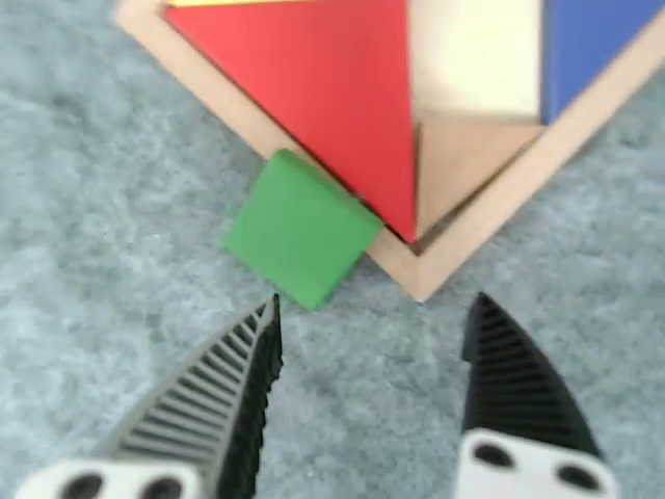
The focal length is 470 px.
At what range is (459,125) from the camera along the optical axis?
127 mm

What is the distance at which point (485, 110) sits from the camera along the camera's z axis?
12.7 centimetres

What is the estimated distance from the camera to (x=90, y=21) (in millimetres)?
128

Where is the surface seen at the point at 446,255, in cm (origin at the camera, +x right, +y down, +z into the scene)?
(3.4, 0.2, 13.4)

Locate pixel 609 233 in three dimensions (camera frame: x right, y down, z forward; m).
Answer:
(0.079, -0.004, 0.131)

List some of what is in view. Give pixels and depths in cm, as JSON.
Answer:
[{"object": "red triangle", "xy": [322, 83], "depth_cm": 12.5}, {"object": "green square", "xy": [302, 228], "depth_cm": 12.9}]

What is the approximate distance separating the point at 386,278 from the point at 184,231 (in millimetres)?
61

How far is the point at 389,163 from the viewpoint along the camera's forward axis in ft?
0.42

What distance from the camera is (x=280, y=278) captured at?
13.4cm

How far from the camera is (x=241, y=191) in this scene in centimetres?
13.8

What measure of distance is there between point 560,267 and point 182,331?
0.369 ft

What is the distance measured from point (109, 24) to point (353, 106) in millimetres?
70

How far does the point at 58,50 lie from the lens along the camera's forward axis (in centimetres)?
13.1

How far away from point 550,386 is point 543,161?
62 mm

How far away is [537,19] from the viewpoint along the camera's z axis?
121mm
